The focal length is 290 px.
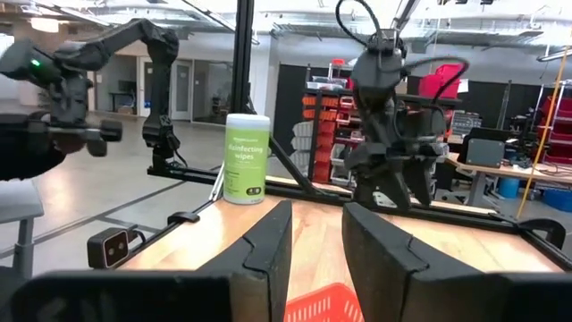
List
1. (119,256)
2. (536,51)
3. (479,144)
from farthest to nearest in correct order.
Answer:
(536,51), (479,144), (119,256)

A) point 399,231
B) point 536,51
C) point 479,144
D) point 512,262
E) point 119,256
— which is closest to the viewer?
point 399,231

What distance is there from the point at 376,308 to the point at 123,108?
6183mm

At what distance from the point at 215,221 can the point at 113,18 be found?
19.646 ft

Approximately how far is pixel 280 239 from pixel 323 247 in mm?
496

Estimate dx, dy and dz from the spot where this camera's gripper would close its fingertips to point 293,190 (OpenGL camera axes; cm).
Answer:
(0.7, -6.0, -69.0)

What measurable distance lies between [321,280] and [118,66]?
600.8 centimetres

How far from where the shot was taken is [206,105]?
5.405 m

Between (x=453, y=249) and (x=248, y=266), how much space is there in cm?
64.6

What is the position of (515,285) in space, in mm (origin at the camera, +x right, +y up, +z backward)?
(28, -15, -35)

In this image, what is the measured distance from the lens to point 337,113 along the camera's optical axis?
270.3 centimetres

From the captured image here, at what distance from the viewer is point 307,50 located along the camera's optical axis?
5.173 metres

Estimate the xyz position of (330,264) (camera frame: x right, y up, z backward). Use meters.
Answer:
(0.073, -0.172, -0.489)

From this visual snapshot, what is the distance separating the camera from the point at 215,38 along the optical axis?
522.8 cm

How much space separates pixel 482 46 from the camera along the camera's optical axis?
14.181ft

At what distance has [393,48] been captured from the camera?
381 millimetres

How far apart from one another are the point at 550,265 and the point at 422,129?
1.427 feet

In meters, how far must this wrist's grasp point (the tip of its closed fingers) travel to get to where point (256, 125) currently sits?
0.570

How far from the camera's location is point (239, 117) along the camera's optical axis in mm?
662

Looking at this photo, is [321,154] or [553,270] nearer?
[553,270]

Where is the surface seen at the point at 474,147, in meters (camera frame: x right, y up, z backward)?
(1.452, 0.117, -2.234)

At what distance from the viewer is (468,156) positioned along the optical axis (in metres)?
2.264

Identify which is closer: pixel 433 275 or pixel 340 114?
pixel 433 275

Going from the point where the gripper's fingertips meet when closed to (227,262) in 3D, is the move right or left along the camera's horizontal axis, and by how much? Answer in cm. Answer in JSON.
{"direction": "left", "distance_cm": 2.3}

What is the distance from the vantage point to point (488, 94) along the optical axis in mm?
3680

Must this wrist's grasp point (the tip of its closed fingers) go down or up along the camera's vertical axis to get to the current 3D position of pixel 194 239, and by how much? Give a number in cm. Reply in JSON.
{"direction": "down", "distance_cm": 12.1}

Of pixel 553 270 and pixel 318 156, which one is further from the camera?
pixel 318 156
